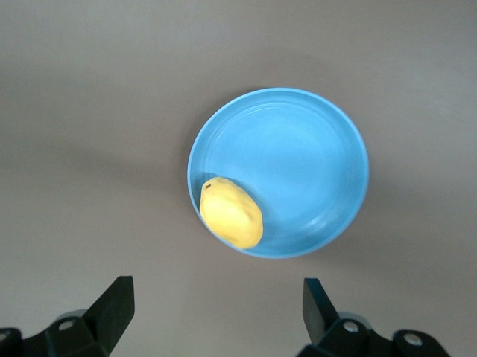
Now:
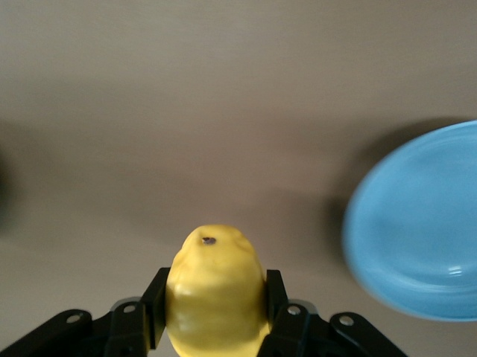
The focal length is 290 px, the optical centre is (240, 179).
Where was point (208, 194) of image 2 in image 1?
[69, 137]
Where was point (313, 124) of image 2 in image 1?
[162, 84]
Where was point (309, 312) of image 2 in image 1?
on the gripper
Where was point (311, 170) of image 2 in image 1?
[160, 125]
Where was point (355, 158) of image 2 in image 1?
[195, 119]
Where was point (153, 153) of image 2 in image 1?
[18, 91]
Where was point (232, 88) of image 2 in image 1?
[94, 41]
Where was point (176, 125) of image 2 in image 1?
[42, 67]
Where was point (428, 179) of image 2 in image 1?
[249, 142]
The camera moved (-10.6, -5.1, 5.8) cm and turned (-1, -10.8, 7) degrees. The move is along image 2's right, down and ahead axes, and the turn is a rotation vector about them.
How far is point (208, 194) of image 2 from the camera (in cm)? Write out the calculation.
Same point in image 1: (69, 137)
Lens distortion: small
Without the rotation = (69, 137) rotated by (1, 10.8, -7) degrees = (132, 152)
Parallax in x = 132 - 208 = -76 px
Pixels from centre = 132 - 240 = -108 px
Depth = (focal length · move right - pixels from centre · move ahead) / parallax = (290 · (-10.6) - (-108) · 5.8) / (-76) = (-3074 - (-626.4)) / (-76) = -2447.6 / (-76) = 32.2 cm
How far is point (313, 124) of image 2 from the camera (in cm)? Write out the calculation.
Same point in image 1: (162, 84)
Lens distortion: small
Without the rotation = (162, 84) rotated by (1, 10.8, -7) degrees = (207, 88)
Parallax in x = 207 - 313 = -106 px
Pixels from centre = 207 - 240 = -33 px
Depth = (focal length · move right - pixels from centre · move ahead) / parallax = (290 · (-10.6) - (-33) · 5.8) / (-106) = (-3074 - (-191.4)) / (-106) = -2882.6 / (-106) = 27.2 cm
